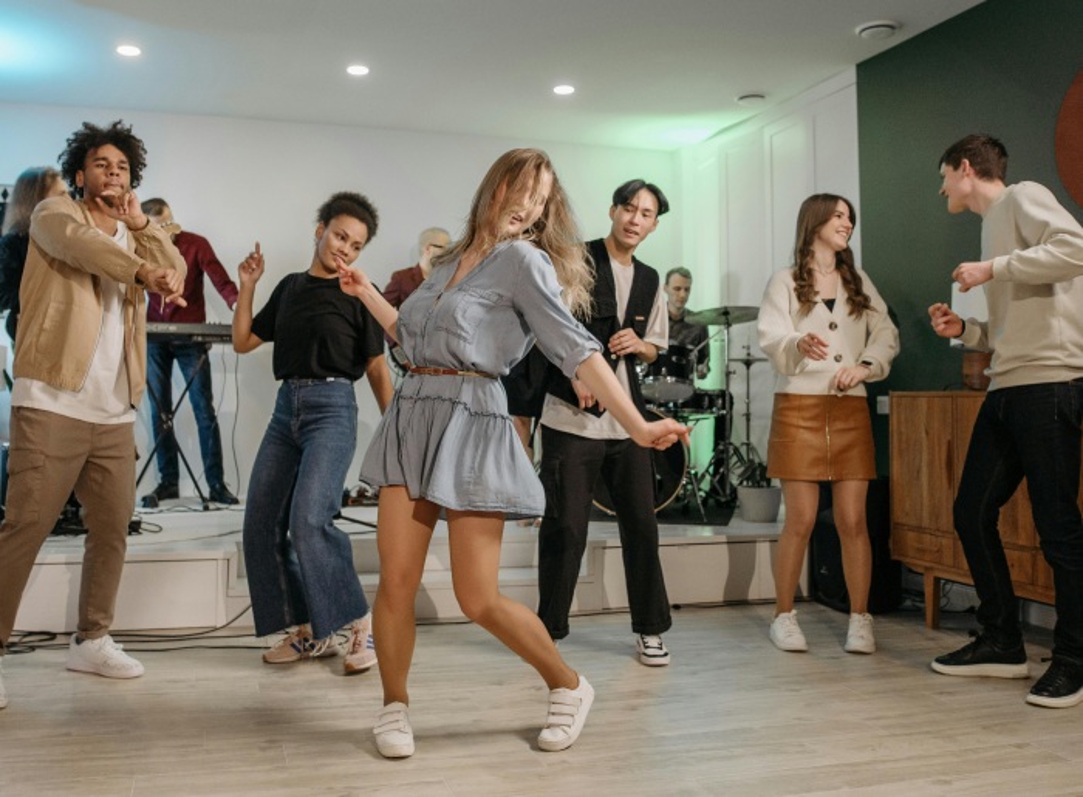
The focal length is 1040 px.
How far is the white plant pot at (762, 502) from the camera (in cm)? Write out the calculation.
Edge pixels: (737, 503), (780, 503)
Physical size ≈ 22.1 cm
Size in the image = 780 - 737 = 43 px
Depth = focal length · physical size / size in the image = 1040 · 22.1 / 43 = 534.5 cm
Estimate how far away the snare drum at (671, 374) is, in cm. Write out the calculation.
Edge pixels: (671, 344), (671, 404)
Physical size ≈ 32.0 cm
Size in the image = 404 - 344 = 60 px
Depth = focal length · physical size / size in the image = 1040 · 32.0 / 60 = 554.7 cm
